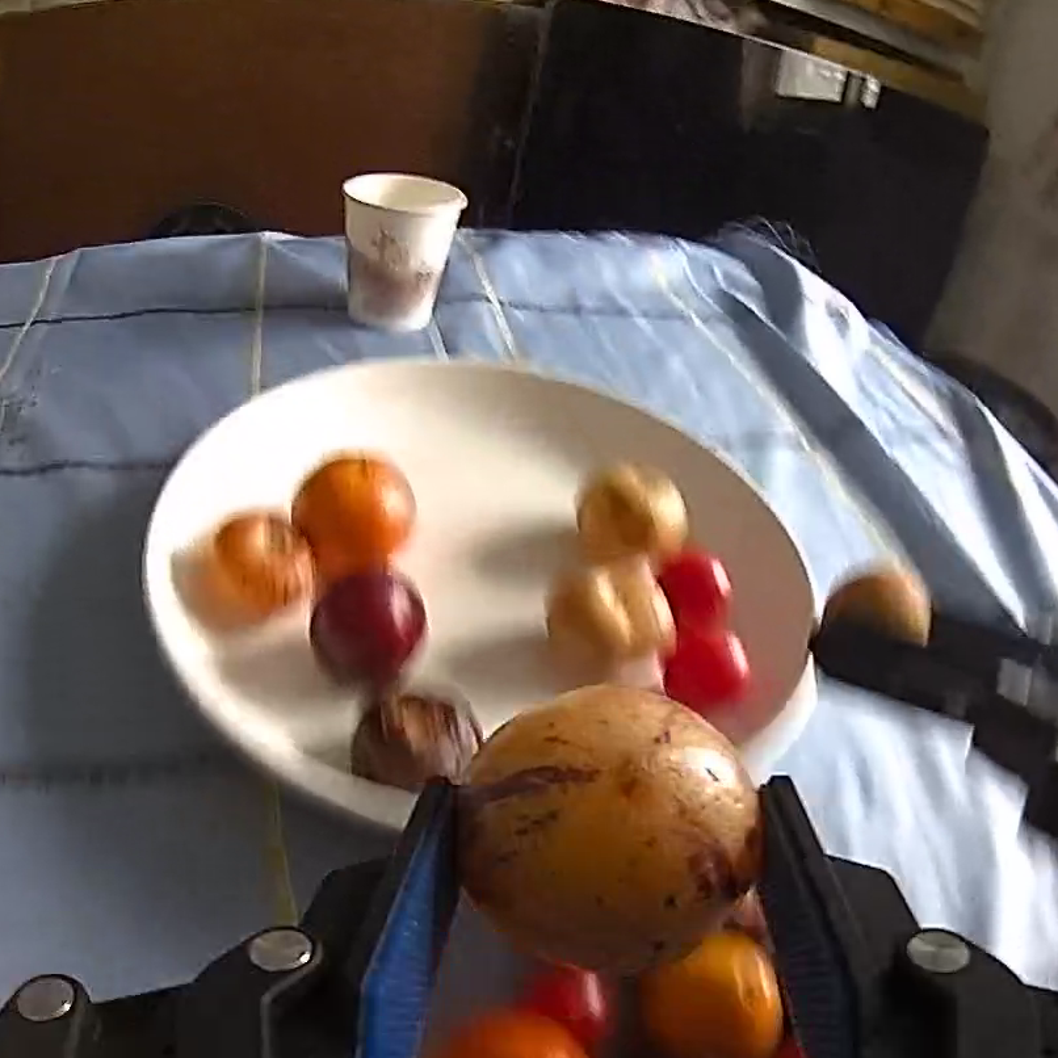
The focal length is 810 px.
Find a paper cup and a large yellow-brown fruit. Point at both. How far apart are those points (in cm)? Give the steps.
Paper cup: pixel (403, 251), depth ≈ 42.7 cm
Large yellow-brown fruit: pixel (613, 826), depth ≈ 10.3 cm
Offset across the image ≈ 26.0 cm
Depth offset = 42.7 - 10.3 = 32.4 cm
Total distance = √(offset across the image² + depth offset²) = √(26.0² + 32.4²) = 41.5 cm
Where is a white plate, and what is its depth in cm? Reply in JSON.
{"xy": [252, 681], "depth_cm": 25.0}
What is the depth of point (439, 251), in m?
0.447
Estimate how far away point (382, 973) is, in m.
0.077
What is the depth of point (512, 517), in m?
0.354
